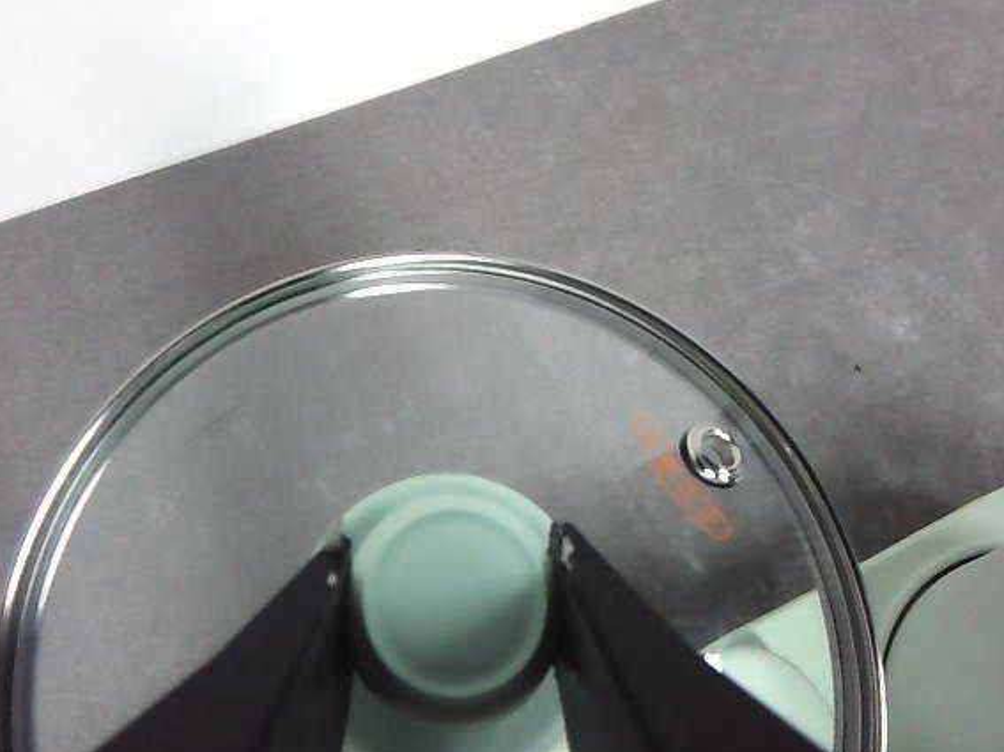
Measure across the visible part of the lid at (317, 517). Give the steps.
Real span: about 15.2 cm
Edges: (38, 512), (837, 529)
Span in the image = sqrt((837 - 38)^2 + (529 - 512)^2) = 799 px
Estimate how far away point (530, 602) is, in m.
0.105
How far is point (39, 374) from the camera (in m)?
0.423
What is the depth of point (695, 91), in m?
0.530
